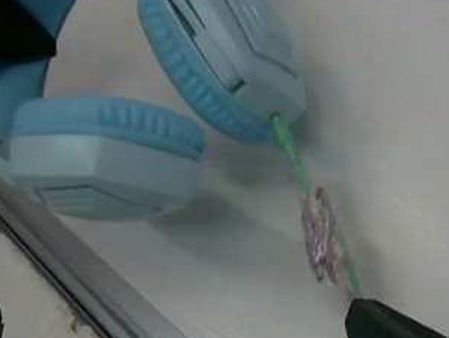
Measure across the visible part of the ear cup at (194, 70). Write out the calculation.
Physical size ≈ 9.5 cm
Opposite edges: (138, 2), (253, 143)
Size in the image = √((253 − 138)² + (143 − 2)²) = 182 px
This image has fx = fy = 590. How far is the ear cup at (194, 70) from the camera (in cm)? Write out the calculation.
Distance = focal length × physical size / size in the image = 590 × 9.5 / 182 = 30.8 cm
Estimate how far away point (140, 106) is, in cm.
26.3
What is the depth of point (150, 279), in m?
0.389
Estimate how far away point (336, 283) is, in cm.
28.8
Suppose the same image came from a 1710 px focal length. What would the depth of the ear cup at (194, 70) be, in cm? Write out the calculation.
Distance = focal length × physical size / size in the image = 1710 × 9.5 / 182 = 89.3 cm
